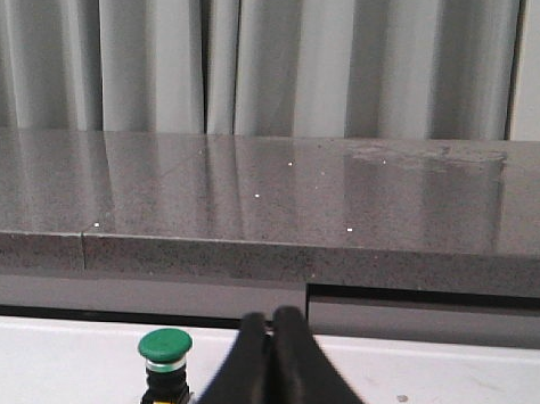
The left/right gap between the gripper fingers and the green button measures 77 mm left.
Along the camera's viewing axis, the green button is 401 mm out.
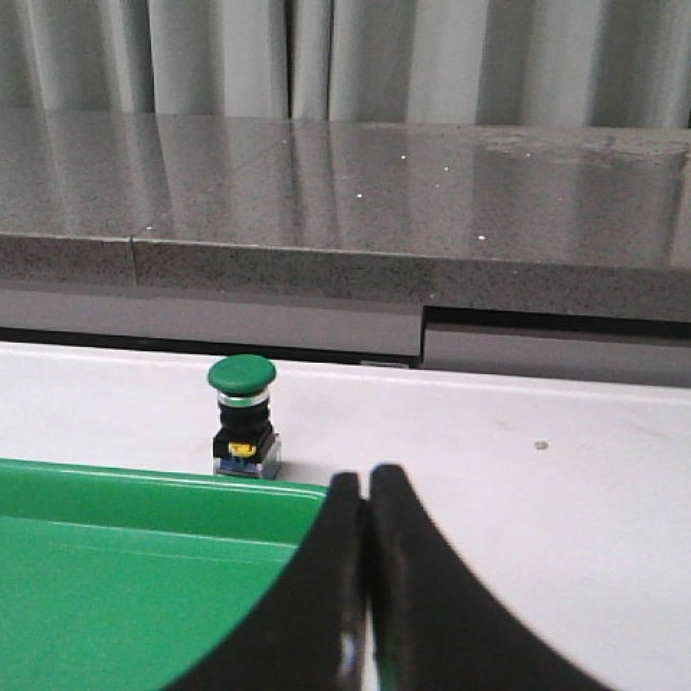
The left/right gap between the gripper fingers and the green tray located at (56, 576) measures 156 mm left.
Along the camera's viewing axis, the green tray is 356 mm out.
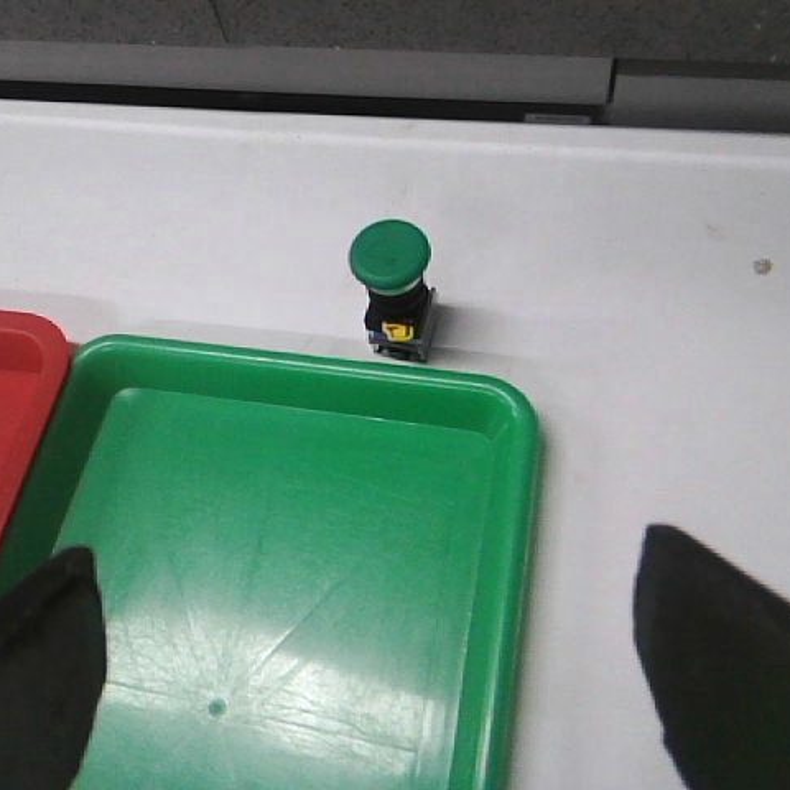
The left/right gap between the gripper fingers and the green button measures 8 mm right.
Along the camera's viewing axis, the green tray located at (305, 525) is 396 mm out.
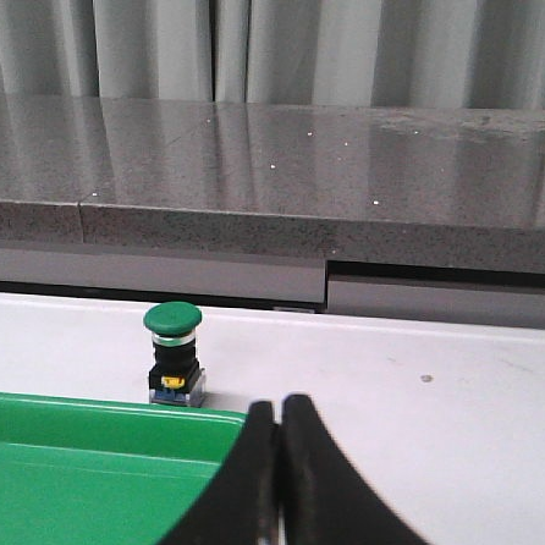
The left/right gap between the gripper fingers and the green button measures 73 mm left.
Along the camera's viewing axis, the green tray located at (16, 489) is 356 mm out.
